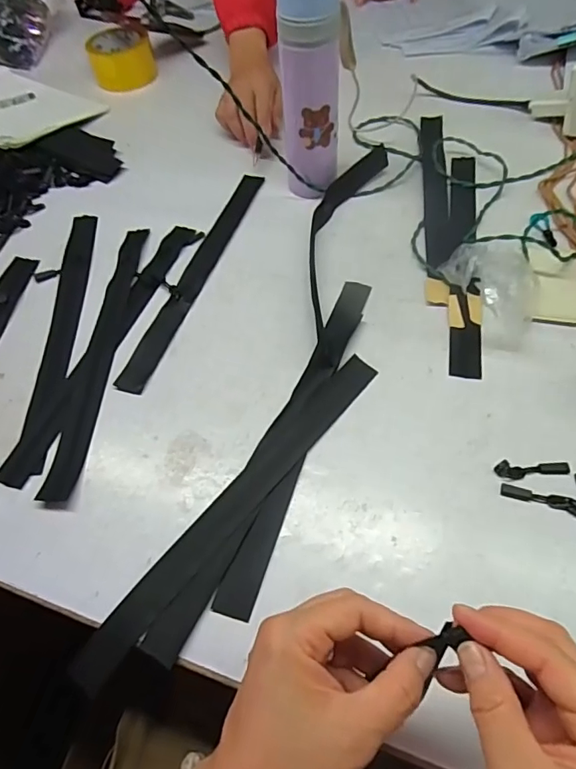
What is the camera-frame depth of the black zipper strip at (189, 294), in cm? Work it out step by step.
Opposite edges: (257, 177), (125, 391)
Real span parallel to the image plane ≈ 29.4 cm
Span in the image = √((257 - 125)² + (391 - 177)²) = 251 px
Focal length ≈ 490 px
Distance from the camera = focal length × real span / span in the image = 490 × 29.4 / 251 = 57.4 cm
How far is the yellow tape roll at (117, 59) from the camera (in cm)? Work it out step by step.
Opposite edges: (88, 59), (155, 59)
Real span parallel to the image plane ≈ 11.0 cm
Span in the image = 155 - 88 = 67 px
Distance from the camera = focal length × real span / span in the image = 490 × 11.0 / 67 = 80.4 cm
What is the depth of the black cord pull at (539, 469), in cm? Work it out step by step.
Opposite edges: (493, 469), (570, 473)
Real span parallel to the image plane ≈ 6.5 cm
Span in the image = √((570 - 493)² + (473 - 469)²) = 77 px
Distance from the camera = focal length × real span / span in the image = 490 × 6.5 / 77 = 41.4 cm
